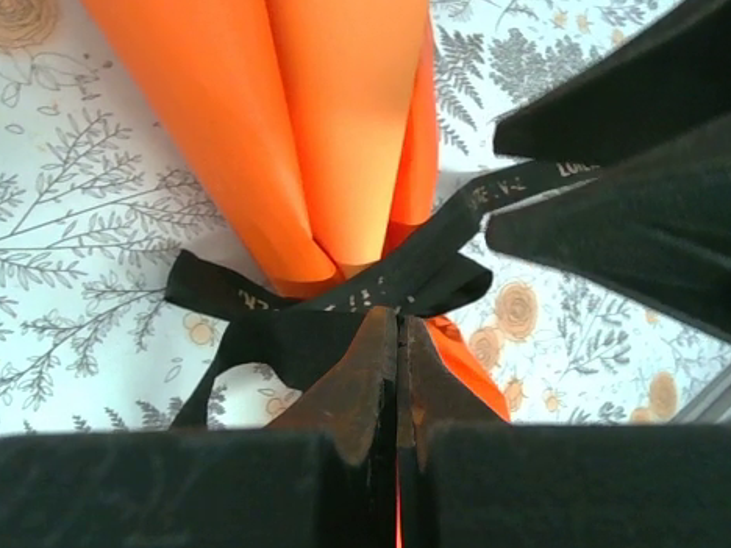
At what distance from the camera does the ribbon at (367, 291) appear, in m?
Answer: It's roughly 0.270 metres from the lens.
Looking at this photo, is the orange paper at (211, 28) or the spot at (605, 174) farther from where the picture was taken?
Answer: Probably the orange paper at (211, 28).
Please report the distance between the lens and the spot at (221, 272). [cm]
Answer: The depth is 28.8 centimetres.
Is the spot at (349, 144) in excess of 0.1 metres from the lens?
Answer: yes
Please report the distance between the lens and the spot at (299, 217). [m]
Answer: Maybe 0.245 metres.
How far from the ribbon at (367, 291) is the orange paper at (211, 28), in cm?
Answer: About 12.2 centimetres.
